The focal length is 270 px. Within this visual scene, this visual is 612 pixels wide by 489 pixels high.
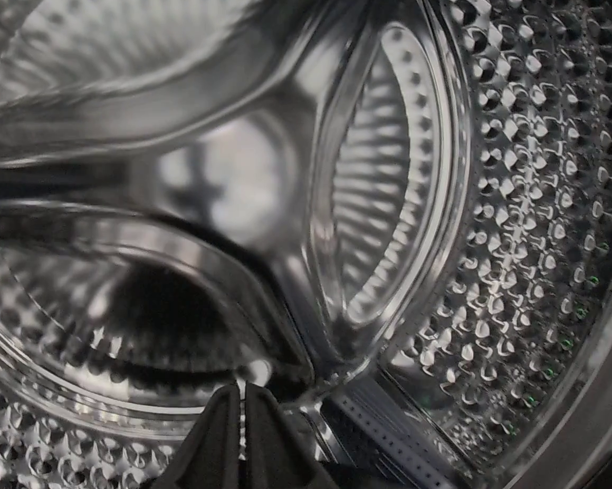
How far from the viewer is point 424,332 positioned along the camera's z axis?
28.4cm

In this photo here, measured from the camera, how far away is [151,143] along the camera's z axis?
5.18 inches

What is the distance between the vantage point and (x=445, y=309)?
0.275 metres

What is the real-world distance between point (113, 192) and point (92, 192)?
0.046ft

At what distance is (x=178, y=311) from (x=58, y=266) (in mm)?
97

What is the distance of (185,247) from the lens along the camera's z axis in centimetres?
17.0

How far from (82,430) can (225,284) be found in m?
0.187

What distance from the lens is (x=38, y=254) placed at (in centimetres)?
13.0

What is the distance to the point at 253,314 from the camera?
0.215 metres

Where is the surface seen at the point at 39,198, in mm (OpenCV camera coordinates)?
(-162, -30, 117)

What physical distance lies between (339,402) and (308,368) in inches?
1.77

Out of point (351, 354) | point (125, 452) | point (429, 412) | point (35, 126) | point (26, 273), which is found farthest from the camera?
point (351, 354)

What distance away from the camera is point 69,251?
0.140 meters

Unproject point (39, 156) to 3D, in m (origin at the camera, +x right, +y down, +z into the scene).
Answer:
(-0.154, -0.054, 0.108)

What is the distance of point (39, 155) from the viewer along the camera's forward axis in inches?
4.23

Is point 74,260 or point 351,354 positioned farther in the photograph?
point 351,354

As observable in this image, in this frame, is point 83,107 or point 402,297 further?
point 402,297

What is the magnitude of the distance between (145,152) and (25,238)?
0.110 m

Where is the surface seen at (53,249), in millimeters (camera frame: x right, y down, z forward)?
(-168, 4, 134)

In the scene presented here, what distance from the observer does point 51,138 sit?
10.8 centimetres

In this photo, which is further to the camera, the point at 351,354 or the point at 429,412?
the point at 351,354

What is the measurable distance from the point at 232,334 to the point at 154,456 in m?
0.135

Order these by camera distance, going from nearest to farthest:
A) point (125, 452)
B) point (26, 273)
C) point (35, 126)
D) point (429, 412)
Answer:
point (35, 126) < point (26, 273) < point (125, 452) < point (429, 412)
